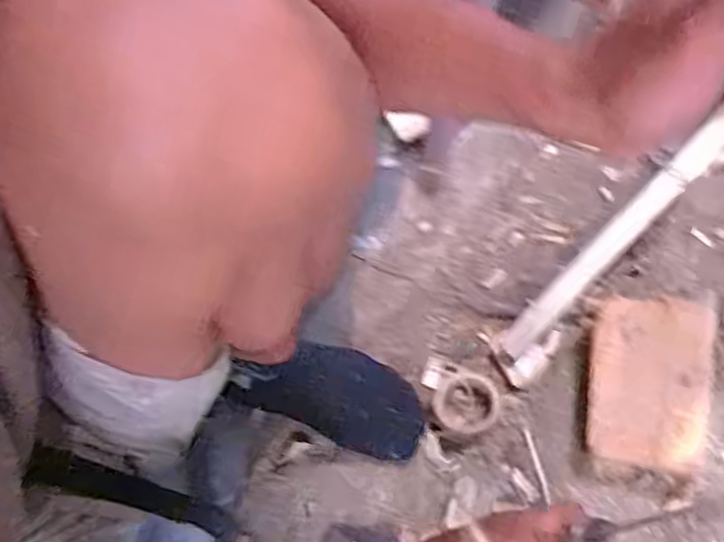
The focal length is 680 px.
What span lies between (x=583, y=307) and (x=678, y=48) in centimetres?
47.7

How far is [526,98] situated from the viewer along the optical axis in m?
0.32

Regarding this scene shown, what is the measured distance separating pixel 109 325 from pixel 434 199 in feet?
1.54

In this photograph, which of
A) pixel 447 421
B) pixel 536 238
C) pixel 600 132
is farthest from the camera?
pixel 536 238

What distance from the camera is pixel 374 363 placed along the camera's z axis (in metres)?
0.69

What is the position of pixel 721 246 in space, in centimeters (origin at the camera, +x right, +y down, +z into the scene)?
(38.5, -3.1, 68.2)

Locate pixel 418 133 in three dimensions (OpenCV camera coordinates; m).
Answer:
(0.068, -0.142, 0.771)

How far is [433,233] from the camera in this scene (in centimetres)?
75.6

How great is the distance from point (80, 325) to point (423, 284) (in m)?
0.43

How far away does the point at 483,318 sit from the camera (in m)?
0.72

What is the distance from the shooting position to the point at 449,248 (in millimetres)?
750

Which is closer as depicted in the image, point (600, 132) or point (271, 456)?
point (600, 132)

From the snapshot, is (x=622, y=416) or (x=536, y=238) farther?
(x=536, y=238)

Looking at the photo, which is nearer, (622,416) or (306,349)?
(622,416)

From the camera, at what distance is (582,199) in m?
0.75

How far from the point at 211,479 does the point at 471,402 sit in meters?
0.26

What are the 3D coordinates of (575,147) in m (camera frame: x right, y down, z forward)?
(0.243, -0.138, 0.766)

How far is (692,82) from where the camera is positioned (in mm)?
259

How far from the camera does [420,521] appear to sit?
2.101ft

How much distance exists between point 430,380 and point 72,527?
34.8 cm

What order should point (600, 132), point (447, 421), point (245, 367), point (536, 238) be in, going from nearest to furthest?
point (600, 132), point (245, 367), point (447, 421), point (536, 238)

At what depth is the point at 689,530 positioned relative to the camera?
0.58 meters

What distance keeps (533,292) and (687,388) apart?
0.20 metres
